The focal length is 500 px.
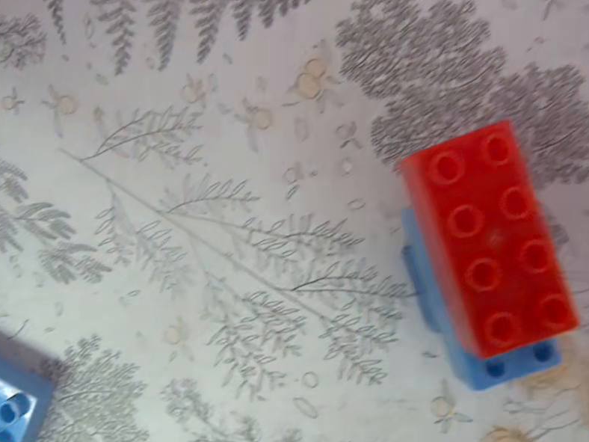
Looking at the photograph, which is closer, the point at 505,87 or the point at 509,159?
the point at 509,159

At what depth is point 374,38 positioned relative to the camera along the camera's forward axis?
0.725 ft

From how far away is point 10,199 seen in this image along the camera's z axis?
212mm

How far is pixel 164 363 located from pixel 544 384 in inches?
6.23

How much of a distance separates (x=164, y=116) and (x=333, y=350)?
119 mm

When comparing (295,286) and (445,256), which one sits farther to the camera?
(295,286)

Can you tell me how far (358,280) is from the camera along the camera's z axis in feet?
0.72

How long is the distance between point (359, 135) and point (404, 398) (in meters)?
0.10

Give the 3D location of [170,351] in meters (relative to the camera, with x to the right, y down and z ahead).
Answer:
(-0.055, 0.053, 0.214)

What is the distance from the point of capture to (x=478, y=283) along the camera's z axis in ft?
0.53

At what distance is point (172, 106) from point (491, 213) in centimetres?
13.4

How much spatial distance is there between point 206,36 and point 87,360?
0.14m

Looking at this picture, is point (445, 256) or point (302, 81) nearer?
point (445, 256)

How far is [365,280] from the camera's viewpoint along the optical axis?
0.717 feet

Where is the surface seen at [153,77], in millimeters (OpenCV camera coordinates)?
(-63, -59, 217)

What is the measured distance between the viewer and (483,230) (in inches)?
6.39

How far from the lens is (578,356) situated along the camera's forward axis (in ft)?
0.72

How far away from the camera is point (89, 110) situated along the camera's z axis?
21.5 centimetres

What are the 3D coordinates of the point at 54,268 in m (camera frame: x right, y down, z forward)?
(-0.107, 0.019, 0.213)

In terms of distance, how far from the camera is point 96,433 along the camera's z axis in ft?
0.69

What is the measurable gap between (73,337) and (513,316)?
0.17 m
